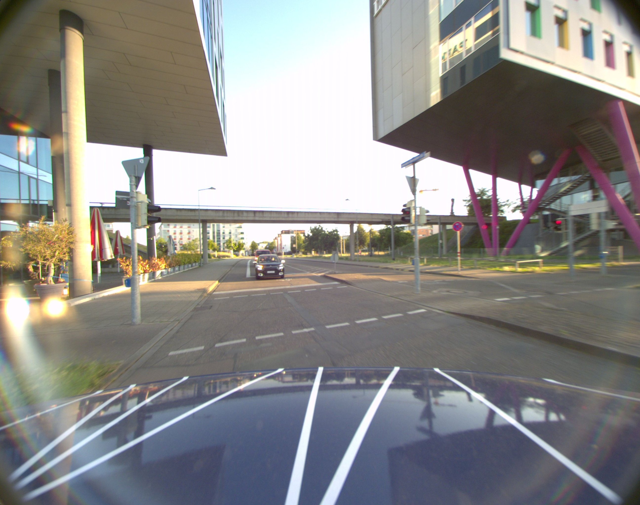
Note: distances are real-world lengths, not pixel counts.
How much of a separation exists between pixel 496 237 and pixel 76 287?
4153cm

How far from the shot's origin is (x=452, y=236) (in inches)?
1933

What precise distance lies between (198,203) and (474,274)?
25.7 m

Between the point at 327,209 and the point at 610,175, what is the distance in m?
32.5

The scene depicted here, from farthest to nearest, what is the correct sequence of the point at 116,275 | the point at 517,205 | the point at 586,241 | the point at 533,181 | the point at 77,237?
the point at 517,205, the point at 533,181, the point at 586,241, the point at 116,275, the point at 77,237

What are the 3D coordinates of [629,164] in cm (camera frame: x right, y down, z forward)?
(2361, -695, 1722)

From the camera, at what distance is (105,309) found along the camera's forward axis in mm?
6961

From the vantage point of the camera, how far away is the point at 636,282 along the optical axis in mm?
9216

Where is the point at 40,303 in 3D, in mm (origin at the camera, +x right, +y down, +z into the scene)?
(-9751, 1693, 7804)

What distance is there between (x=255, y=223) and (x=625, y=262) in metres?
37.1

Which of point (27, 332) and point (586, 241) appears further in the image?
point (586, 241)

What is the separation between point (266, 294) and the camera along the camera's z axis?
9.24m

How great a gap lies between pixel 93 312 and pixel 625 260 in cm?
3489

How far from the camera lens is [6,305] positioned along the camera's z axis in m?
8.22

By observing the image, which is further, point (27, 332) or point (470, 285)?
point (470, 285)

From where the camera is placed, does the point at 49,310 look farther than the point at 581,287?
No

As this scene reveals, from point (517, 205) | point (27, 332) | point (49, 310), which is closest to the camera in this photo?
point (27, 332)

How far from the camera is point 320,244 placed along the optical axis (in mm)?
45561

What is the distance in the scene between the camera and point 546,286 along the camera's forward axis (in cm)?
934

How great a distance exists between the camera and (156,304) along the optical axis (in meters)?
7.71

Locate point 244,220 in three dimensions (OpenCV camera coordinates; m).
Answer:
(-9.93, -4.45, 29.04)

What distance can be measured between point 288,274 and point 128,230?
1190cm

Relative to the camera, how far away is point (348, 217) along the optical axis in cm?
3295
